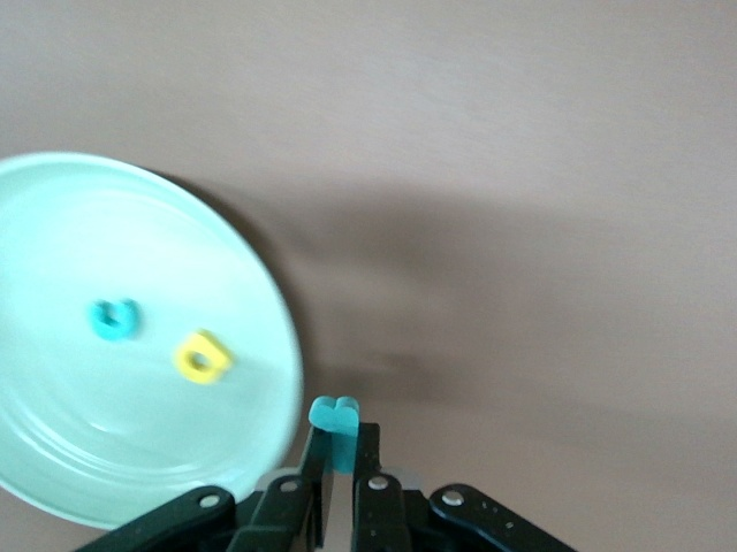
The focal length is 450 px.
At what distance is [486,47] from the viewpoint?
0.194 m

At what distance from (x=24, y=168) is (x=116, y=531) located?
7.04 inches

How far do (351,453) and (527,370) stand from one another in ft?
0.386

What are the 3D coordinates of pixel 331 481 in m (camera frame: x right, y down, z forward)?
(-0.014, 0.069, 0.153)

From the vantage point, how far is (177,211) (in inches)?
8.32

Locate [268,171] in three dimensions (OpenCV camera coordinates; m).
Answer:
(-0.050, -0.052, 0.214)

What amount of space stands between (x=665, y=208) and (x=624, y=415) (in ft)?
0.354

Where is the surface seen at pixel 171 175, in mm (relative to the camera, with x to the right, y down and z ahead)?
(-99, -52, 219)

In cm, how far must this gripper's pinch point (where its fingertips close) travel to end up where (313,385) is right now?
7.9

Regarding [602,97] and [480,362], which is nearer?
[602,97]

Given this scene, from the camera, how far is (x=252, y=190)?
0.217m

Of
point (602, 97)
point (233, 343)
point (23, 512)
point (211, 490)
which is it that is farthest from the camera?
point (23, 512)

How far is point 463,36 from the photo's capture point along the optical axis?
194mm

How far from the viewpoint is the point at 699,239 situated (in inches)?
8.15

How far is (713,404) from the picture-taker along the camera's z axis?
22.7cm

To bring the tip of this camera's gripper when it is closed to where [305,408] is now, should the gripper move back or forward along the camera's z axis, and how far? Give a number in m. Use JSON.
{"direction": "forward", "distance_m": 0.079}

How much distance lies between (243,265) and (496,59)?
0.147m

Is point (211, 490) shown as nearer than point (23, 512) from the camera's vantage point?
Yes

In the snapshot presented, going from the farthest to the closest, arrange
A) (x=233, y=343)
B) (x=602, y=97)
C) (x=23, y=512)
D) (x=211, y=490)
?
(x=23, y=512) > (x=233, y=343) > (x=602, y=97) > (x=211, y=490)

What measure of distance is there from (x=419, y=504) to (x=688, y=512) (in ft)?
0.711

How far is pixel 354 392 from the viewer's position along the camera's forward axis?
0.788 feet

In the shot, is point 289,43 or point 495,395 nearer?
point 289,43

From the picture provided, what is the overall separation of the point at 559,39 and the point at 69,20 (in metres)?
0.220

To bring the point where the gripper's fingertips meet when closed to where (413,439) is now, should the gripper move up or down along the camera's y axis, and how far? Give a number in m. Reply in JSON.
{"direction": "down", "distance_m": 0.025}

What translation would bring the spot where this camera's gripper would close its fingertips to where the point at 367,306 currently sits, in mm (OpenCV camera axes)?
(8, -49, 63)

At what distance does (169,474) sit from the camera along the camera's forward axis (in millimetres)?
247

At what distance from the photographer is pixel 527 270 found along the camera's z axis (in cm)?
21.7
